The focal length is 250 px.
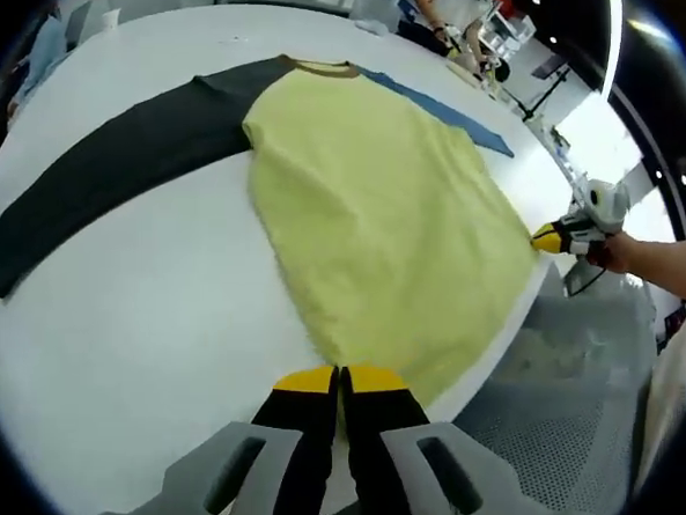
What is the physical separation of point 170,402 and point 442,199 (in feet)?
0.881

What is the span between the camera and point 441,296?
173 mm

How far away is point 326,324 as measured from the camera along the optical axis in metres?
0.133

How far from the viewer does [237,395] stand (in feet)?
0.335

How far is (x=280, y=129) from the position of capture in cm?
18.3

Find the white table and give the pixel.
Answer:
[119,337]

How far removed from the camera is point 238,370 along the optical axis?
0.354 ft

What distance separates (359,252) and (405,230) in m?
0.049

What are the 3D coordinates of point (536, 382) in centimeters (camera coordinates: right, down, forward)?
(20.6, 13.4, 17.4)

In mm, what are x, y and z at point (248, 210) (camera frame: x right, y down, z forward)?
(-61, -30, 148)

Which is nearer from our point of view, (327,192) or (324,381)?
(324,381)

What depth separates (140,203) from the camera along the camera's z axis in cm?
11.8

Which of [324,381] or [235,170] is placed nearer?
[324,381]

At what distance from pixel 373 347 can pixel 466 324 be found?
0.089 meters

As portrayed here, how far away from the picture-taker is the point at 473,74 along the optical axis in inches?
51.63

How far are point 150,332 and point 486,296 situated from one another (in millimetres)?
254

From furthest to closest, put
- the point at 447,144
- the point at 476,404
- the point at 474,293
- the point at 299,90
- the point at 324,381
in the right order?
1. the point at 447,144
2. the point at 299,90
3. the point at 474,293
4. the point at 476,404
5. the point at 324,381

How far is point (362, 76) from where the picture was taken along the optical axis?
0.308 meters
